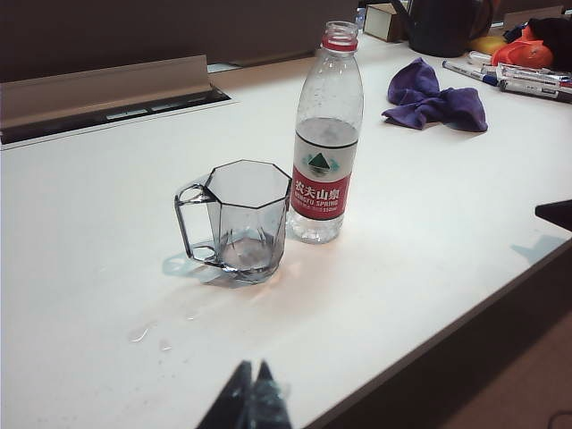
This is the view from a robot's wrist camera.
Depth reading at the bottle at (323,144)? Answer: 38.4 cm
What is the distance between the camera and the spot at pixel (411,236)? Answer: 48.7 cm
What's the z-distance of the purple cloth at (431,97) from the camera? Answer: 76.8 cm
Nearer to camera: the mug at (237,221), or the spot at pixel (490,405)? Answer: the mug at (237,221)
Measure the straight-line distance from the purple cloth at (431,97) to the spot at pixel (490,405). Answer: 78.9 cm
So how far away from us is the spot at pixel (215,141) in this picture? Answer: 63.7 cm
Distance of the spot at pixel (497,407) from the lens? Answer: 103.3 cm
